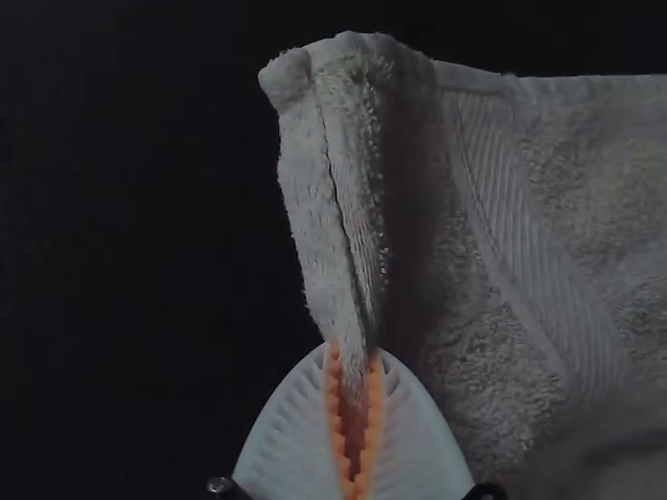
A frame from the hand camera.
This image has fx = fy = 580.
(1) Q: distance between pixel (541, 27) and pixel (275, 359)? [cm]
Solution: Roughly 16.2 centimeters.
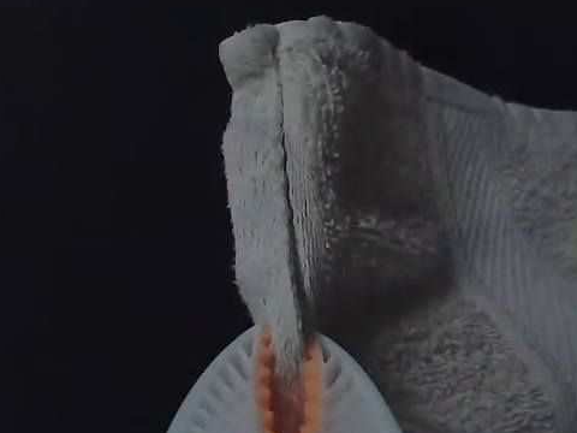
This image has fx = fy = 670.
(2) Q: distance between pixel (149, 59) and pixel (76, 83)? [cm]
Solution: Roughly 2.8 centimeters.
